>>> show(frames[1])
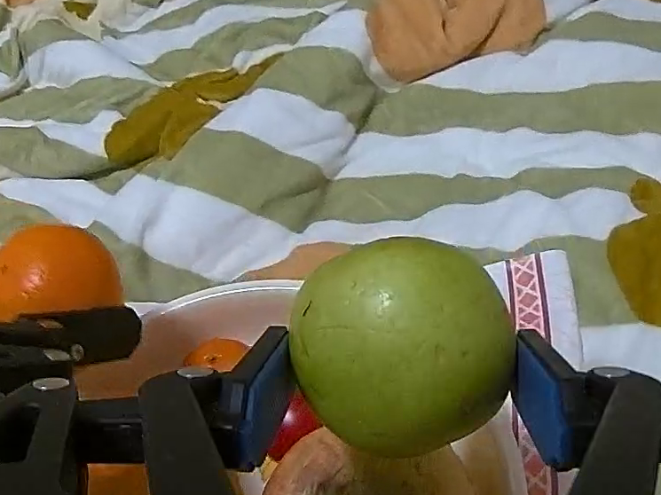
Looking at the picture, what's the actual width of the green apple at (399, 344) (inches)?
Approximately 1.7 in

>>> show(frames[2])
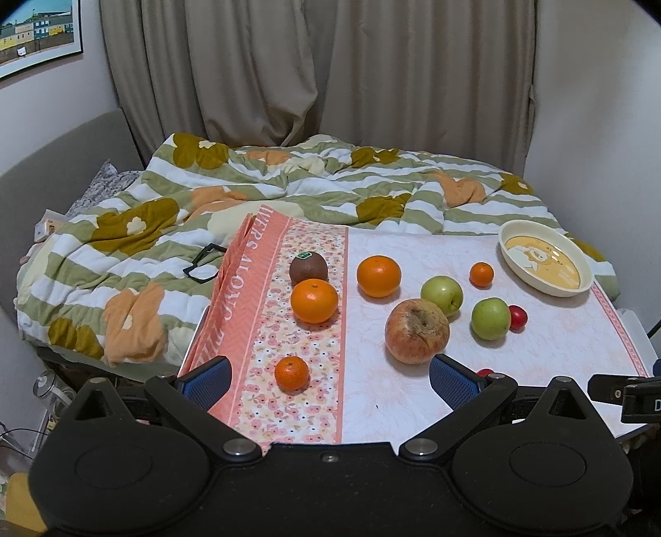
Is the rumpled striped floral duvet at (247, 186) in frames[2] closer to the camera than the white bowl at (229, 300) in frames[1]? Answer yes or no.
No

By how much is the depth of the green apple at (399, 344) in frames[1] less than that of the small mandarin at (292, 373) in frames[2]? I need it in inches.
7.4 in

